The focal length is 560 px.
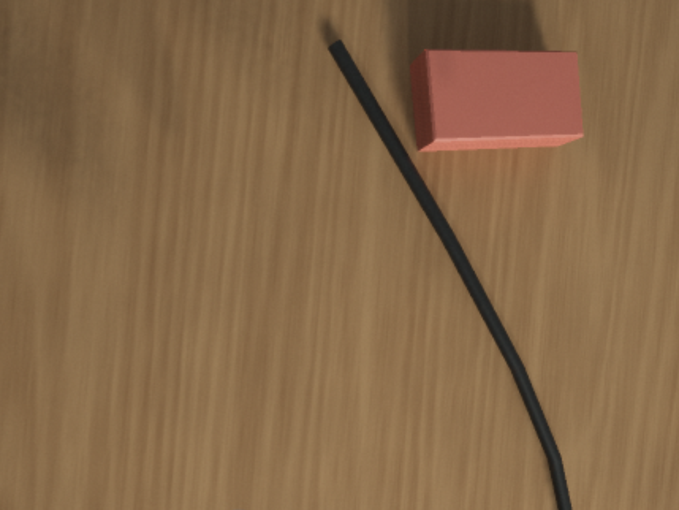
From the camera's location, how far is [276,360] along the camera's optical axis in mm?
215

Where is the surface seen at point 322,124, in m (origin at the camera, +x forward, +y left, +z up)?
(0.224, 0.007, 0.051)

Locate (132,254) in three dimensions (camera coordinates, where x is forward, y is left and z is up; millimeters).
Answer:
(205, 75, 0)

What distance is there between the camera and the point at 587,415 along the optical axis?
0.25m

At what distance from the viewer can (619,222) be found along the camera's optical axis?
10.05 inches

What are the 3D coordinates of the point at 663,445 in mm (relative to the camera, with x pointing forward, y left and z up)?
(257, -157, -92)

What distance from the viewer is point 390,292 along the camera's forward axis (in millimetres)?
227

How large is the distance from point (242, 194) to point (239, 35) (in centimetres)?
6.0

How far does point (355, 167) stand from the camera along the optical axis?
0.742 feet

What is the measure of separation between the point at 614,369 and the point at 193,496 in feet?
0.63

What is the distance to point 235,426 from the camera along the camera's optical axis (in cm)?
21.1

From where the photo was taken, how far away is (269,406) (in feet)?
0.70

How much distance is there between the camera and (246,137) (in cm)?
21.6

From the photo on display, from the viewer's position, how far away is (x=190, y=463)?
20.6 centimetres
